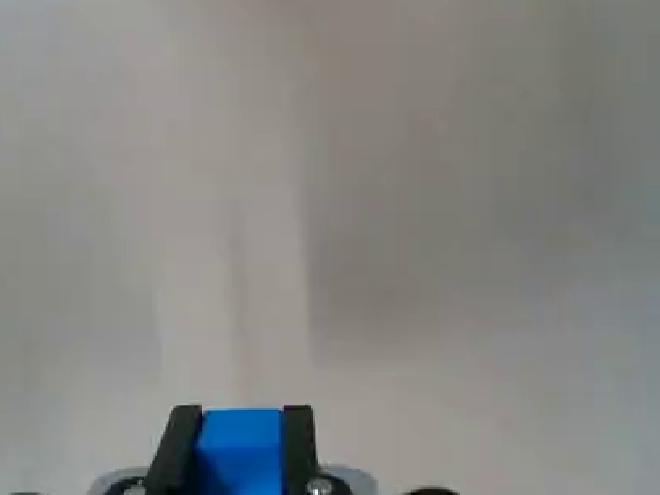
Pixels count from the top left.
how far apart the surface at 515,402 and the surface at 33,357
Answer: 16.7cm.
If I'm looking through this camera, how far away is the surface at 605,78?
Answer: 22.2cm.
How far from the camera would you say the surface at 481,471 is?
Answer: 21.8cm.
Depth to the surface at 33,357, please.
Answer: 21.3cm.
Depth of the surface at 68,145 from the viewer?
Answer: 21.5cm.
